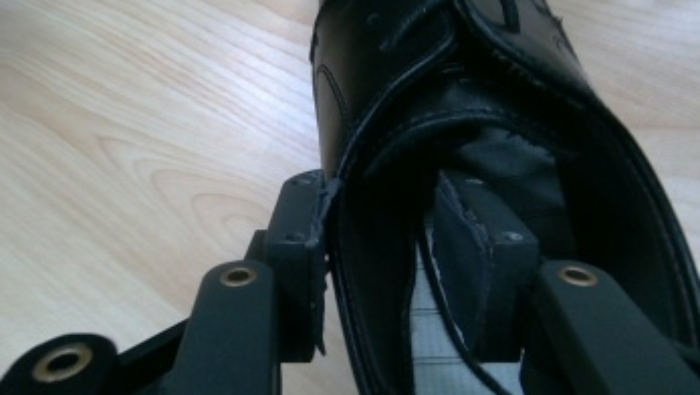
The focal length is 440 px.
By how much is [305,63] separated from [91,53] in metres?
0.145

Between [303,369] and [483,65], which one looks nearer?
[483,65]

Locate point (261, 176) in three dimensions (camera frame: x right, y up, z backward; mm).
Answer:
(-44, 11, -216)

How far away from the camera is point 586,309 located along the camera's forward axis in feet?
0.209

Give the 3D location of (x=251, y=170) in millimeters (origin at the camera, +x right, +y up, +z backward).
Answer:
(-49, 14, -218)

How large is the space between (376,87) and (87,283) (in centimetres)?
19.7

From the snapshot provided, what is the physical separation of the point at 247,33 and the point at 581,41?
17.3 cm

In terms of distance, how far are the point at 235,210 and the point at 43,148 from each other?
135 millimetres

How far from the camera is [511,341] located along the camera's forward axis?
78mm

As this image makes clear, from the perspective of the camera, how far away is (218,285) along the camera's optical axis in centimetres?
6.9

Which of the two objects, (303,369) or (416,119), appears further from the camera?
(303,369)

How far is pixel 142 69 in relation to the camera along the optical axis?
25.5cm

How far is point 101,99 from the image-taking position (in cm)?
25.4

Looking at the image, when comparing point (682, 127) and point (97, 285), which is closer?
point (682, 127)

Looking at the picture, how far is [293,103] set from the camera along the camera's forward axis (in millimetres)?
224

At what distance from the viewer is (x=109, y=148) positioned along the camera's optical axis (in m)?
0.242

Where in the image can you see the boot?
(424,41)

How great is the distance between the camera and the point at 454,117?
0.090 metres
